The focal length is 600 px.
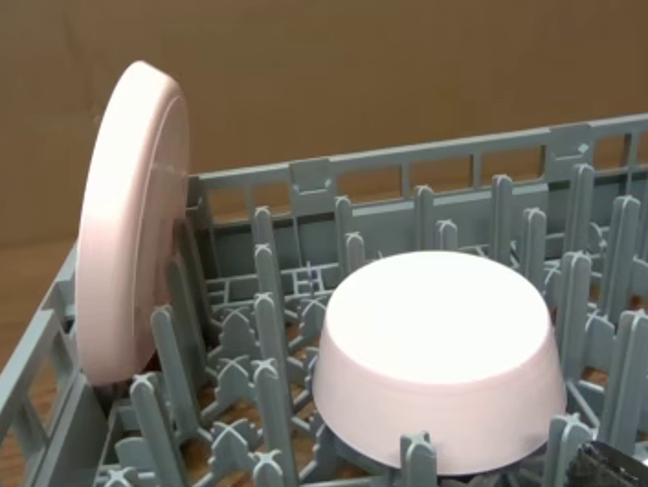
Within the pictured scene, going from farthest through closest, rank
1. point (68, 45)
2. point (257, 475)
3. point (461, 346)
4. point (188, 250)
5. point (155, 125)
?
point (68, 45) > point (188, 250) > point (155, 125) > point (461, 346) > point (257, 475)

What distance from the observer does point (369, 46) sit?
1.847ft

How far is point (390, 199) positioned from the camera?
17.92 inches

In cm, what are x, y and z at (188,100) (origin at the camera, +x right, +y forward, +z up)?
(-13.1, 56.4, 13.7)

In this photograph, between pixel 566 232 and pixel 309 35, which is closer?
pixel 566 232

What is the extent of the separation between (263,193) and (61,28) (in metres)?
0.260

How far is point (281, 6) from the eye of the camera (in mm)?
536

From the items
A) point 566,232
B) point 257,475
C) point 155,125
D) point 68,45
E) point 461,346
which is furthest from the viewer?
point 68,45

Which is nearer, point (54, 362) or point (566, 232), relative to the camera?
point (54, 362)

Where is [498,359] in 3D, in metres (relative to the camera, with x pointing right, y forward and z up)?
(0.068, 0.239, -0.046)

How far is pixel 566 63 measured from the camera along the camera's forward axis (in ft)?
1.947

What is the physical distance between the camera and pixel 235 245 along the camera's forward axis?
45.1 cm

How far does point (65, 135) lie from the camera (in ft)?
1.851

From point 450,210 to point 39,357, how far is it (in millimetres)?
297

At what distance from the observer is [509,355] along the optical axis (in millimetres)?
240

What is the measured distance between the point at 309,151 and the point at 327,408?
0.374m

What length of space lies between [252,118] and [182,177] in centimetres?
23.4

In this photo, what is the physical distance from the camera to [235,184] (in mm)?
427

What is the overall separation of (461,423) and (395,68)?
414 mm

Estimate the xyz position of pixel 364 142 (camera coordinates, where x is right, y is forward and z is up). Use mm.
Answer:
(39, 606, 101)

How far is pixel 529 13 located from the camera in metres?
0.568

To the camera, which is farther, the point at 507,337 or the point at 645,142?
the point at 645,142

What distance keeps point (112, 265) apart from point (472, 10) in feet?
1.448
